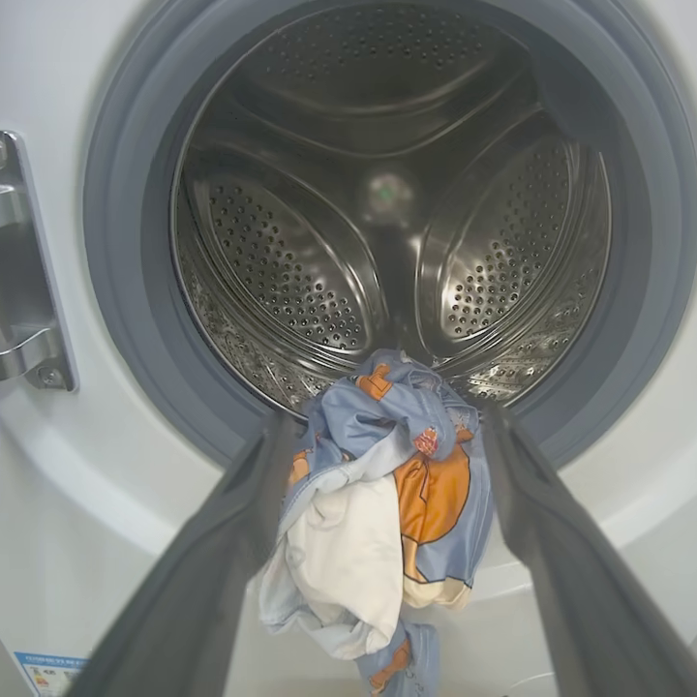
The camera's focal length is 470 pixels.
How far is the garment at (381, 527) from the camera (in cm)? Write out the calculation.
Actual size ≈ 18.9 cm
Endpoints: (344, 657), (427, 369)
Apparent size = √((427 − 344)² + (657 − 369)²) = 300 px
Depth = focal length × actual size / apparent size = 470 × 18.9 / 300 = 29.6 cm
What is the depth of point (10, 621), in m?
0.354
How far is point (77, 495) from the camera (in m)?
0.292
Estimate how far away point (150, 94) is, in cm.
20.3
